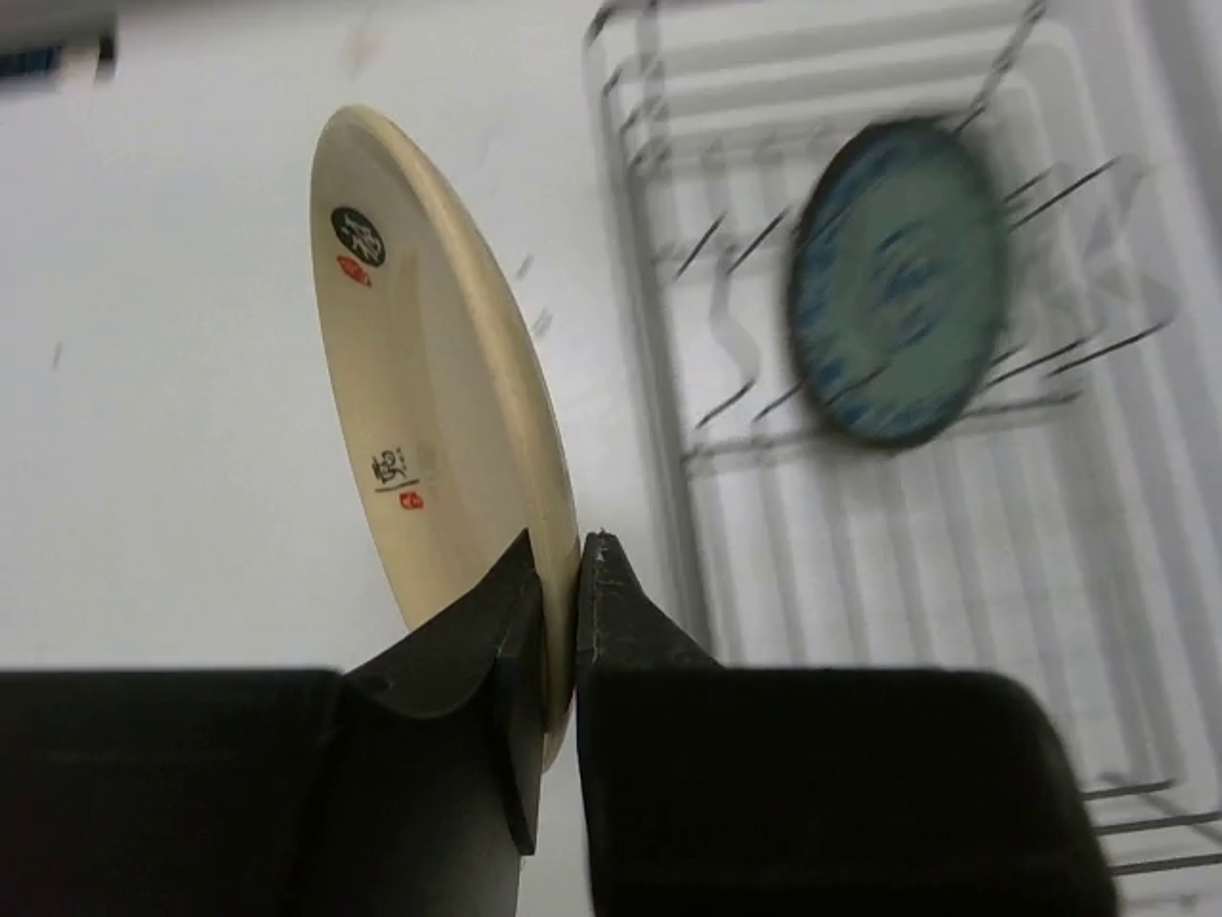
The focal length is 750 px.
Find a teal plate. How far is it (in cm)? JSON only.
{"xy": [902, 243], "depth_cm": 33.5}
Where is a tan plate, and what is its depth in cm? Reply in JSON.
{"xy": [443, 402], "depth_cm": 17.0}
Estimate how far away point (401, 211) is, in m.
0.148
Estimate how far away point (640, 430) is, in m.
0.415
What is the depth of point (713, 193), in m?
0.433
